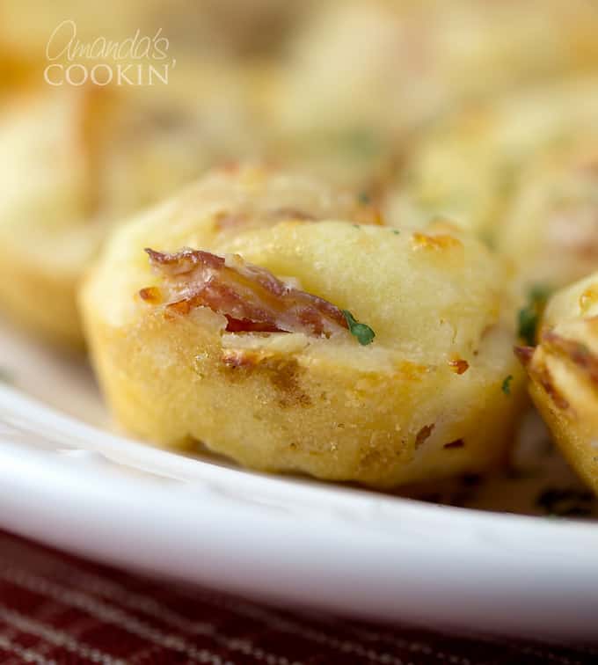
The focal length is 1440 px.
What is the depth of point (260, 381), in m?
0.146
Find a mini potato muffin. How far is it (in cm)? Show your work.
Pixel: (305, 337)
Endpoints: (83, 291), (520, 383)
Size in the image = √((520 - 83)² + (383 - 291)²) = 447 px
True size ≈ 4.6 cm
Distance from the camera = focal length · true size / size in the image = 1440 · 4.6 / 447 = 14.8 cm
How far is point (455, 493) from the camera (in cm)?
15.6
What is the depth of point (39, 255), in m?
0.204
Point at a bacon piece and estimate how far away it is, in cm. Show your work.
Pixel: (244, 295)
Endpoints: (150, 261), (347, 326)
Size in the image = √((347 - 150)² + (326 - 261)²) = 207 px
True size ≈ 2.1 cm
Distance from the camera = focal length · true size / size in the image = 1440 · 2.1 / 207 = 14.6 cm
